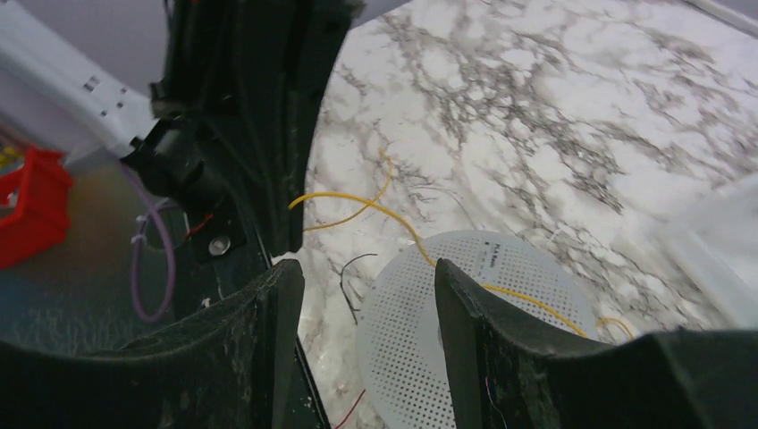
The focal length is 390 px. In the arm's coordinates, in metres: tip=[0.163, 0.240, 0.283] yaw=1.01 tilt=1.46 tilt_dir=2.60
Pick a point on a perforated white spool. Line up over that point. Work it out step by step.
Perforated white spool: at (401, 355)
Where the gripper would land: (425, 375)
Offset right in the image ≈ -0.019 m
Offset up in the image ≈ 0.017 m
Image right, in the arm's axes = (cos(yaw), sin(yaw)) = (cos(1.01), sin(1.01)) = (0.532, 0.847)
Image up, in the arm's axes = (-sin(yaw), cos(yaw)) = (-0.847, 0.532)
Move = offset right * image right + offset up * image up = -0.019 * (0.532, 0.847) + 0.017 * (-0.847, 0.532) = (-0.025, -0.007) m
Goal = tip + move = (0.163, 0.240) + (-0.025, -0.007) = (0.138, 0.233) m
Length of the move = sqrt((-0.025)^2 + (-0.007)^2) = 0.026 m
Lined up before moving (within 0.02 m)? 0.026 >= 0.02, so no
